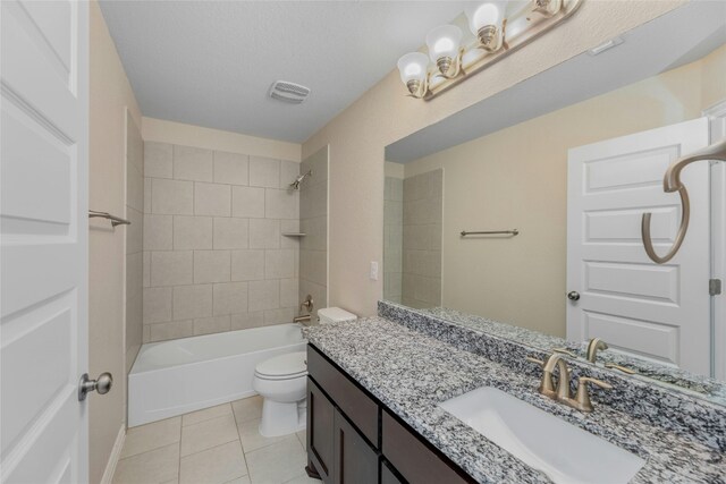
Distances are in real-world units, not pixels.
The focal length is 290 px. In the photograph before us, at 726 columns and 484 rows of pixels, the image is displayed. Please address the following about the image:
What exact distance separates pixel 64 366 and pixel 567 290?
146 centimetres

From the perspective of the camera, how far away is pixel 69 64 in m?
0.73

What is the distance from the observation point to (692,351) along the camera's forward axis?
773 millimetres

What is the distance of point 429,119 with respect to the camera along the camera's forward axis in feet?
5.08

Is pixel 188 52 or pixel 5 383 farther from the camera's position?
pixel 188 52

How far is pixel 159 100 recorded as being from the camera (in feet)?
7.30

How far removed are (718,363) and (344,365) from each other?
107cm

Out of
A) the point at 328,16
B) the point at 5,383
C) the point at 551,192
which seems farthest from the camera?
the point at 328,16

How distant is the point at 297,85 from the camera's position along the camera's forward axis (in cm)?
200

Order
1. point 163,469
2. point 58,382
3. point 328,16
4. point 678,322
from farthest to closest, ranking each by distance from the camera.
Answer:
1. point 163,469
2. point 328,16
3. point 678,322
4. point 58,382

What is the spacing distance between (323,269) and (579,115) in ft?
7.01

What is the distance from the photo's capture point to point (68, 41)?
721 mm

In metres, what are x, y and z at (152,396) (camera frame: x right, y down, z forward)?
(-1.51, 1.11, 2.10)

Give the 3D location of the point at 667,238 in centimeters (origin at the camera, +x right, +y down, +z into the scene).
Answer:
(82, -1, 79)

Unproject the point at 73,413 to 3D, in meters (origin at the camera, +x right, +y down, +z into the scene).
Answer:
(-0.72, 0.43, 0.73)

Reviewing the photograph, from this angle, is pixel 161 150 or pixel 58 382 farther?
pixel 161 150

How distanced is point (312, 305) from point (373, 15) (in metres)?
2.35

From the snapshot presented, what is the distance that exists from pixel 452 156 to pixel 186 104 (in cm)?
213

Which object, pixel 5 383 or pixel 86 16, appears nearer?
pixel 5 383

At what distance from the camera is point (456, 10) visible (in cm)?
132

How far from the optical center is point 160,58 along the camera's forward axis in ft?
5.63

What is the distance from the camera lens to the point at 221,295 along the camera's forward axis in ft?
9.45

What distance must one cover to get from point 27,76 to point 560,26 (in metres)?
1.45
